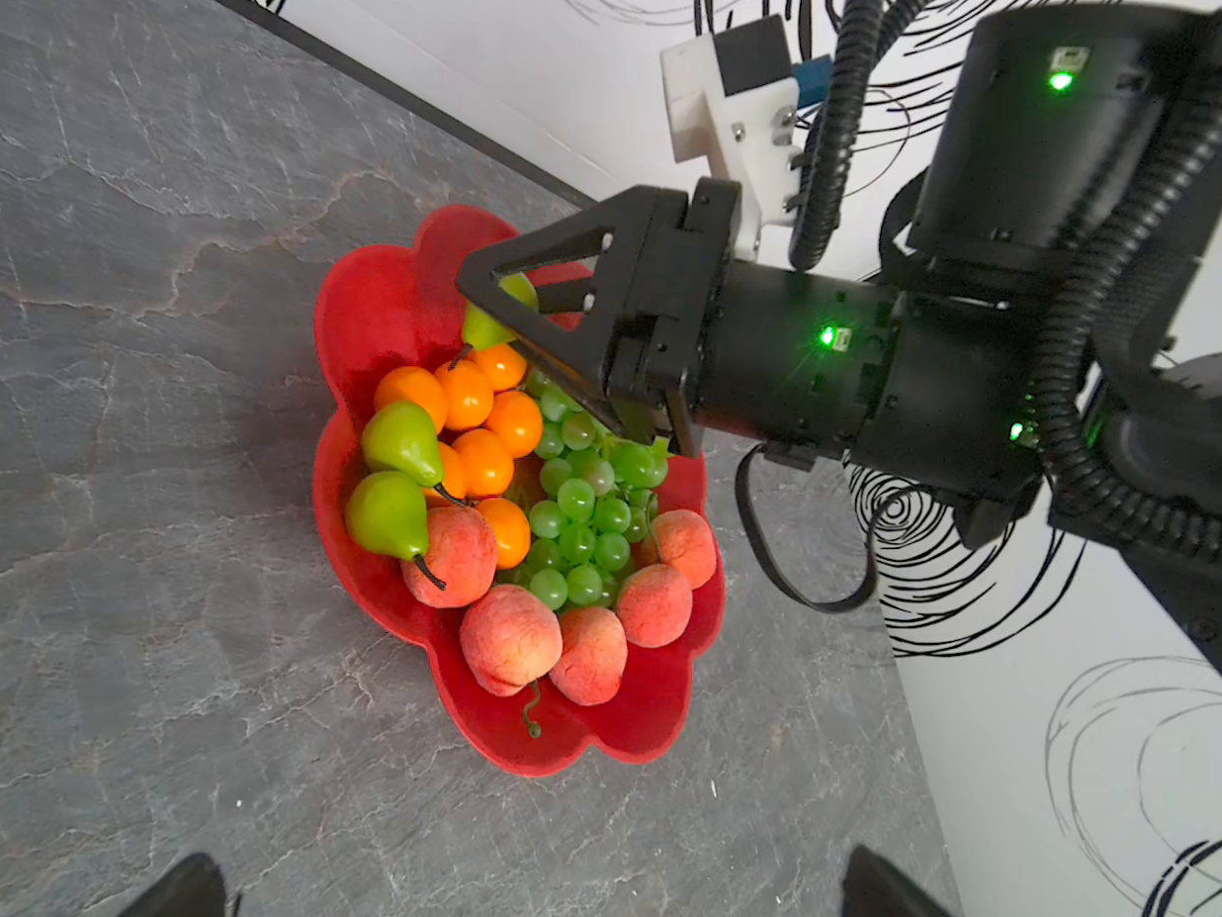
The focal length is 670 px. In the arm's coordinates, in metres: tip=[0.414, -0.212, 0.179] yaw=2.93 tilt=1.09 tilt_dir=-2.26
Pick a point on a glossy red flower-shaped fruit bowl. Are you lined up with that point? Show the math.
Glossy red flower-shaped fruit bowl: pixel (388, 322)
Spot straight below the gripper: (169, 862)
Gap right in the picture: about 0.036 m
Gap up in the picture: about 0.197 m
Picture right, in the arm's axes = (cos(yaw), sin(yaw)) = (cos(2.93), sin(2.93)) = (-0.978, 0.210)
Picture up, in the arm's axes = (-sin(yaw), cos(yaw)) = (-0.210, -0.978)
Move = gap right * picture right + gap up * picture up = 0.036 * (-0.978, 0.210) + 0.197 * (-0.210, -0.978) = (-0.077, -0.185) m
Target = tip + move = (0.414, -0.212) + (-0.077, -0.185) = (0.337, -0.397) m
Distance to move = sqrt((-0.077)^2 + (-0.185)^2) = 0.200 m
Lined up (within 0.02 m)? 0.200 >= 0.02, so no
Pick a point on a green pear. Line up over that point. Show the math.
Green pear: pixel (400, 433)
Spot straight below the gripper: (169, 862)
Gap right in the picture: about 0.041 m
Gap up in the picture: about 0.141 m
Picture right, in the arm's axes = (cos(yaw), sin(yaw)) = (cos(2.93), sin(2.93)) = (-0.978, 0.210)
Picture up, in the arm's axes = (-sin(yaw), cos(yaw)) = (-0.210, -0.978)
Move = gap right * picture right + gap up * picture up = 0.041 * (-0.978, 0.210) + 0.141 * (-0.210, -0.978) = (-0.070, -0.129) m
Target = tip + move = (0.414, -0.212) + (-0.070, -0.129) = (0.344, -0.341) m
Distance to move = sqrt((-0.070)^2 + (-0.129)^2) = 0.147 m
Already lined up (within 0.02 m)? 0.147 >= 0.02, so no
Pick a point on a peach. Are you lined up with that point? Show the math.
Peach: pixel (513, 635)
Spot straight below the gripper: (169, 862)
Gap right in the picture: about 0.101 m
Gap up in the picture: about 0.076 m
Picture right, in the arm's axes = (cos(yaw), sin(yaw)) = (cos(2.93), sin(2.93)) = (-0.978, 0.210)
Picture up, in the arm's axes = (-sin(yaw), cos(yaw)) = (-0.210, -0.978)
Move = gap right * picture right + gap up * picture up = 0.101 * (-0.978, 0.210) + 0.076 * (-0.210, -0.978) = (-0.115, -0.053) m
Target = tip + move = (0.414, -0.212) + (-0.115, -0.053) = (0.299, -0.265) m
Distance to move = sqrt((-0.115)^2 + (-0.053)^2) = 0.127 m
Lined up (within 0.02 m)? 0.127 >= 0.02, so no
